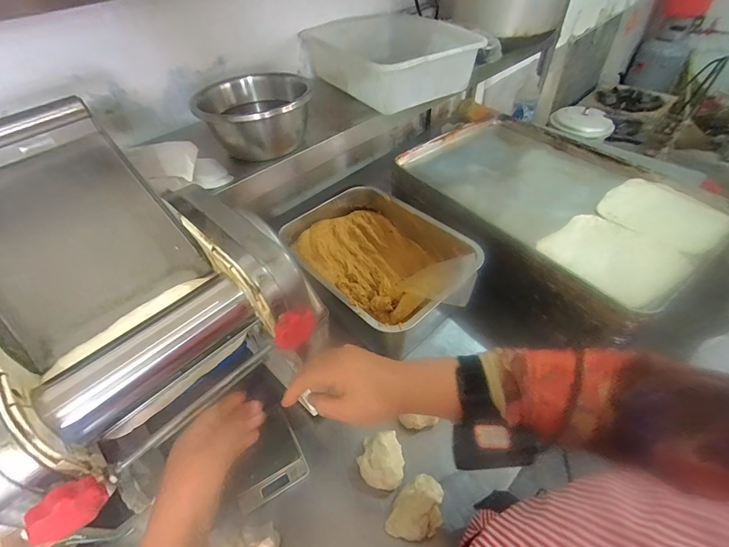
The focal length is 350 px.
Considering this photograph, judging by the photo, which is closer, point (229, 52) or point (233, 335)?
point (233, 335)

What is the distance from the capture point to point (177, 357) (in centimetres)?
35.8

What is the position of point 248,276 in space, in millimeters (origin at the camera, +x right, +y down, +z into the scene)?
(-109, 3, 331)

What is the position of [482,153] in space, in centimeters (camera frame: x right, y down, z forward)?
(30.7, -31.0, 91.0)

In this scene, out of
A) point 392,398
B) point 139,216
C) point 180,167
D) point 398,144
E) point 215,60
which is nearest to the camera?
point 392,398

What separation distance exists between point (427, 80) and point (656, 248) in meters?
0.541

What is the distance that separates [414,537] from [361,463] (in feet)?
0.375

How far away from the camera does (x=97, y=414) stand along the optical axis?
0.313 meters

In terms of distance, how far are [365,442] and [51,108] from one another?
0.587 metres

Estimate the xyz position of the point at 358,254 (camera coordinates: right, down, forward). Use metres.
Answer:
(-0.013, -0.039, 0.733)

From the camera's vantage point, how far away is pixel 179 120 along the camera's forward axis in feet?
2.315

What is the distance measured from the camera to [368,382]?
13.05 inches

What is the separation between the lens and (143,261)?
0.390m

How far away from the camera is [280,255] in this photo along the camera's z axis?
0.351m

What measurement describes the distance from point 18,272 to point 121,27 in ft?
1.532

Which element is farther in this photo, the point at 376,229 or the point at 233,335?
the point at 376,229

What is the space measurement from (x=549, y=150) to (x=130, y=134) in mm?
931

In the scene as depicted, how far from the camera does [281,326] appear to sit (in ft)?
1.087

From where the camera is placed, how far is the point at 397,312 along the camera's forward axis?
1.918 ft

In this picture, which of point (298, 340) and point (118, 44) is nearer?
point (298, 340)

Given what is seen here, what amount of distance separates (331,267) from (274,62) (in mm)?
484

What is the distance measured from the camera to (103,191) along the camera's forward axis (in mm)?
405

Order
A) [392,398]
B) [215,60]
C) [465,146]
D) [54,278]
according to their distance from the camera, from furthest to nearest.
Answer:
[465,146]
[215,60]
[54,278]
[392,398]
